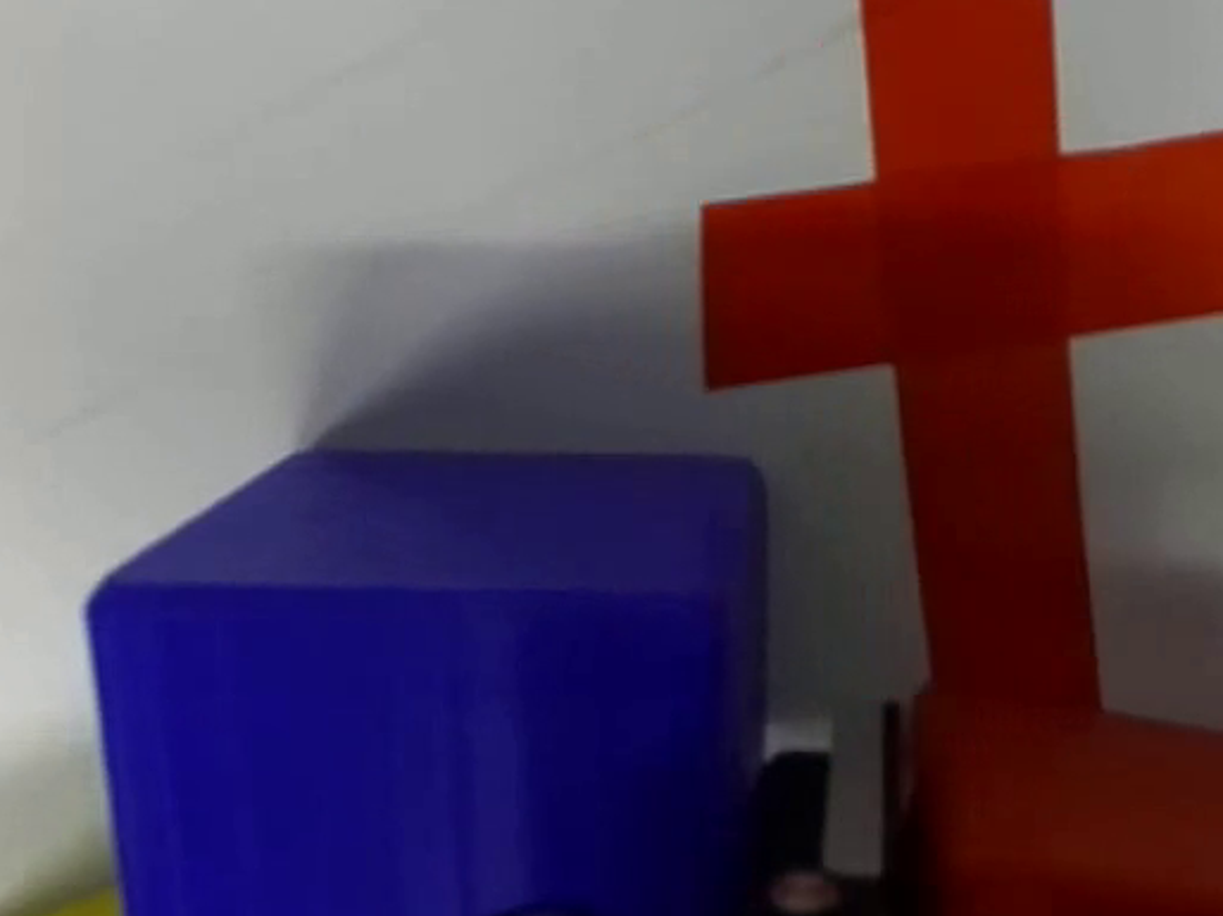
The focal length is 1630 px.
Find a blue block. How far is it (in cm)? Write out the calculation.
Location: (434, 650)
Edges: (110, 795), (745, 795)
Size in pixels = 745 - 110 = 635 px
Physical size: about 5.0 cm
Depth = focal length * physical size / size in pixels = 1630 * 5.0 / 635 = 12.8 cm
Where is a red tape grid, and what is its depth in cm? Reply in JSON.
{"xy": [1014, 246], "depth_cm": 16.4}
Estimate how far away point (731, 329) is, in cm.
16.6
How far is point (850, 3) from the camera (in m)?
0.157
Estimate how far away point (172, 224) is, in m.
0.163
